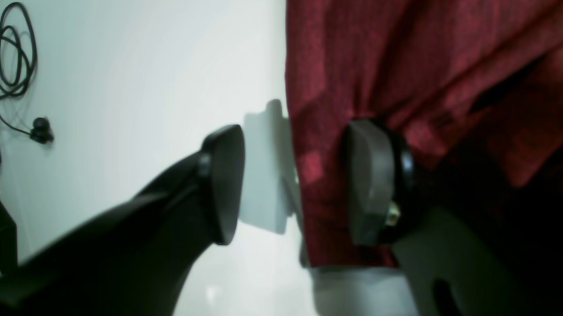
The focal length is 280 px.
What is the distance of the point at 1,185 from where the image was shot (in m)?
0.318

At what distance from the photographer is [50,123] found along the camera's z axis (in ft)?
0.734

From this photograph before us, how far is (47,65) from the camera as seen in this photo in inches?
7.99

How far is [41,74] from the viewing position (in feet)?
0.690

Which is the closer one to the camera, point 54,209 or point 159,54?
point 159,54

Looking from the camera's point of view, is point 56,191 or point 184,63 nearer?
point 184,63

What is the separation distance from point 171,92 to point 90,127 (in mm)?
87

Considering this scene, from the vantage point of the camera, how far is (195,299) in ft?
0.611

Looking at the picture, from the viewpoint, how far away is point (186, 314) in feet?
0.647

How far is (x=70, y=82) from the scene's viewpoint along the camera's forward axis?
0.635 feet

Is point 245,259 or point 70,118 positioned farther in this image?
point 70,118

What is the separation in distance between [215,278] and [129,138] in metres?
0.097

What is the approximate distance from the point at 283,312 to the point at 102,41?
6.96 inches

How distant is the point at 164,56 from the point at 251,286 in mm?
125

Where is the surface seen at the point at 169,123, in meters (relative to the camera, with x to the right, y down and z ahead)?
(-0.058, -0.018, 0.153)

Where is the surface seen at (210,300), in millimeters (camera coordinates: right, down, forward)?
(-44, 89, 177)

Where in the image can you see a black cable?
(11,58)

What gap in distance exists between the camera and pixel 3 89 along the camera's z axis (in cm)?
25.1
